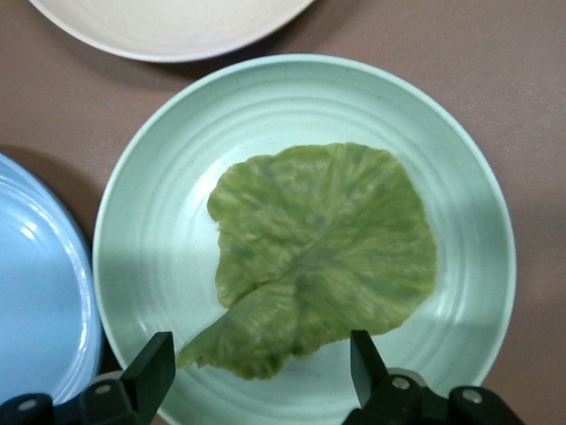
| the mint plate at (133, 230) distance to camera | 17.0 cm |
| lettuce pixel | (327, 249) |
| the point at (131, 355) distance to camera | 16.6 cm |
